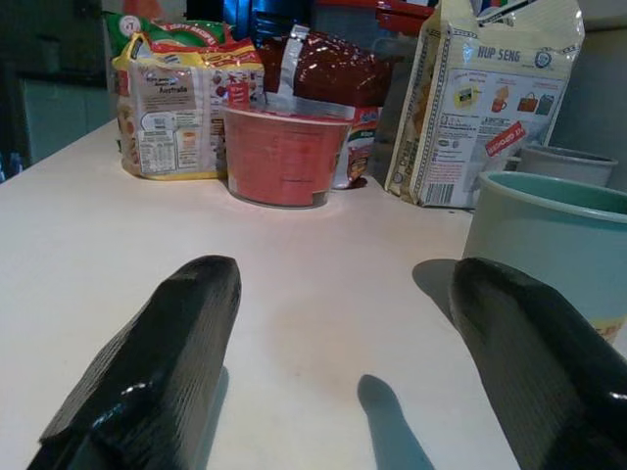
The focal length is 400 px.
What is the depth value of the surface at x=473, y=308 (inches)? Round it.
The camera is 4 inches from the surface at x=473, y=308.
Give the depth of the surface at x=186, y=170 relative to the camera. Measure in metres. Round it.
0.42 metres, roughly.
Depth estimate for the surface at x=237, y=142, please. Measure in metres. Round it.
Its depth is about 0.36 metres.
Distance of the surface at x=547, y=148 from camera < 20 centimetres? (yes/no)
no
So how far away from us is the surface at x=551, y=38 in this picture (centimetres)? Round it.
40 centimetres.
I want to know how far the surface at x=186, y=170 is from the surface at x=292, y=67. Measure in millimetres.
I'd say 161 millimetres.
